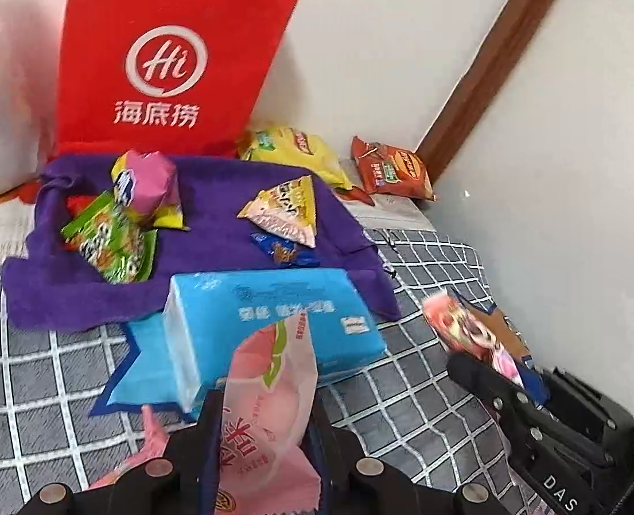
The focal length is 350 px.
Q: Straight-line distance, the surface at column 129, row 52 to the surface at column 1, row 159 (inches)? Tell me briefly.
A: Around 6.9 inches, point to point.
Q: Find the distance between the surface at column 129, row 52 and the camera. I need it in inches. Tell me briefly.
A: Around 10.9 inches.
Q: Tell me which of the surface at column 392, row 104 and the surface at column 193, row 155 sits nearer to the lens. Answer in a sentence.
A: The surface at column 193, row 155 is the nearer one.
Q: Give me the range from the camera to the surface at column 216, row 366. I need it in inches. Tell me briefly.
A: Roughly 7.8 inches from the viewpoint.
Q: Who is nearer to the camera, the surface at column 520, row 92 or the surface at column 1, row 159? Answer in a sentence.
A: The surface at column 1, row 159 is closer.
Q: At what distance from the camera does the surface at column 547, row 187 appear (inches)? Tell me briefly.
A: 21.6 inches or so.
Q: If you measured straight from the surface at column 520, row 92 to the surface at column 547, row 187 with a ruler, what would you get (inches)? Tell me briefly.
A: 7.7 inches or so.
